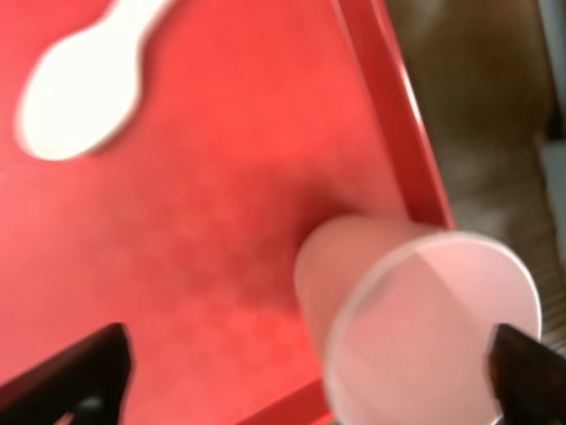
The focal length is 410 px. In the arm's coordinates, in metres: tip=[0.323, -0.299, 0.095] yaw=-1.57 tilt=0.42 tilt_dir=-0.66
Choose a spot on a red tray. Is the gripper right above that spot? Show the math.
Red tray: at (145, 233)
Spot straight below the gripper: (256, 247)
Gap right in the image ≈ -0.048 m
Gap up in the image ≈ 0.008 m
Image right, in the arm's axes = (cos(yaw), sin(yaw)) = (cos(-1.57), sin(-1.57)) = (0.001, -1.000)
Image up, in the arm's axes = (-sin(yaw), cos(yaw)) = (1.000, 0.001)
Move = gap right × image right + gap up × image up = -0.048 × (0.001, -1.000) + 0.008 × (1.000, 0.001) = (0.008, 0.048) m
Target = tip + move = (0.323, -0.299) + (0.008, 0.048) = (0.331, -0.251) m
Length of the move = √(0.008² + 0.048²) = 0.049 m
Lined up (within 0.02 m)? 0.049 ≥ 0.02, so no
